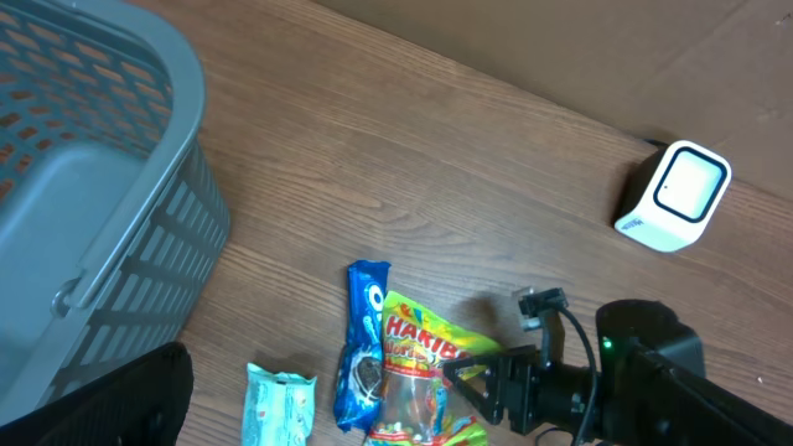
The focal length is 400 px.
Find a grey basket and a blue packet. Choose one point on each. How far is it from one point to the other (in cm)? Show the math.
Grey basket: at (81, 320), depth ≈ 21.1 cm
Blue packet: at (356, 408), depth ≈ 42.6 cm
Gap across the image ≈ 19.0 cm
Depth gap = 42.6 - 21.1 = 21.5 cm
Distance = √(gap across the image² + depth gap²) = √(19.0² + 21.5²) = 28.7 cm
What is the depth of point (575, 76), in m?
0.561
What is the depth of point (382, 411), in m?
0.428
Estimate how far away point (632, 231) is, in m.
0.547
